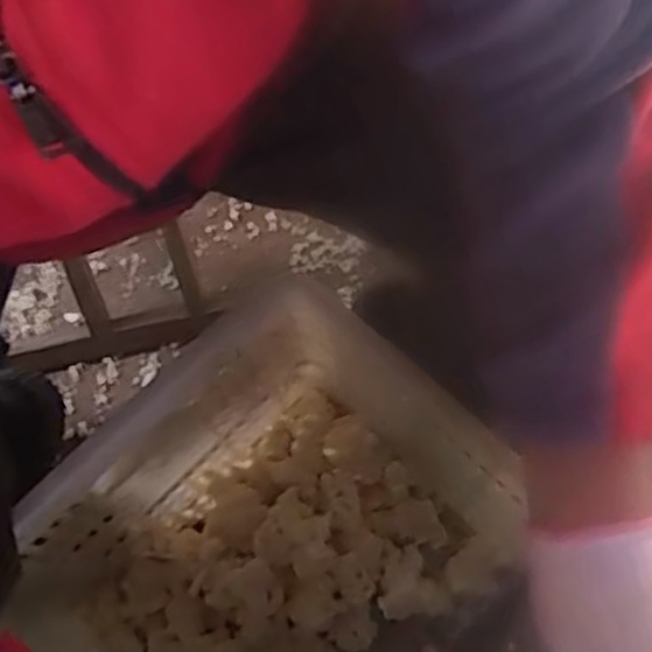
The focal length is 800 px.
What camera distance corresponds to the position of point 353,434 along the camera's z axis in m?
0.750

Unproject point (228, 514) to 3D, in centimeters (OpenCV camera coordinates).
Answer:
(-9.0, 17.7, 74.8)

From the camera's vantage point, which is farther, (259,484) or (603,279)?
(259,484)

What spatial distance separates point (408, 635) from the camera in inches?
30.05

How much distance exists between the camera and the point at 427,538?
76.6cm

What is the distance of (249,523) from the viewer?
746 millimetres

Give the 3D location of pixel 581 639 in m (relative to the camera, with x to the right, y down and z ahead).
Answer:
(0.109, 0.134, 0.323)

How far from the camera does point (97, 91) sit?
23.5 cm

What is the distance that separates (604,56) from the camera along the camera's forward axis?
11.83 inches

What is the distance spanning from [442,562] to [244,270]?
15.06 inches

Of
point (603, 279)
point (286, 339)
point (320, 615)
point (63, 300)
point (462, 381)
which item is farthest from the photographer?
point (63, 300)

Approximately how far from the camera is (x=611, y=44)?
299 mm

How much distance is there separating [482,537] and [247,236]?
0.414 metres

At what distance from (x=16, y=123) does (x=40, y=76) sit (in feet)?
0.057

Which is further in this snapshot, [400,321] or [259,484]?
[259,484]

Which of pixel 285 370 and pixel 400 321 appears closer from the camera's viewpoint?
pixel 400 321

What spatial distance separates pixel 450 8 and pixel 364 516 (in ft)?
1.800

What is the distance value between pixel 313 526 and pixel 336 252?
30.8 cm

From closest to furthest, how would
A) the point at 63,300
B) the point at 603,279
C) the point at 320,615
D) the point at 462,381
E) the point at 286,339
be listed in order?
1. the point at 603,279
2. the point at 462,381
3. the point at 286,339
4. the point at 320,615
5. the point at 63,300

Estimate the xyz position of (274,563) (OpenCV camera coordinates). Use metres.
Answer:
(-0.047, 0.220, 0.735)

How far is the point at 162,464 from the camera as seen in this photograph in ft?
2.159

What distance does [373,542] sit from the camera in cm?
74.5

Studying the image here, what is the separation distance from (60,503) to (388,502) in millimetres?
321
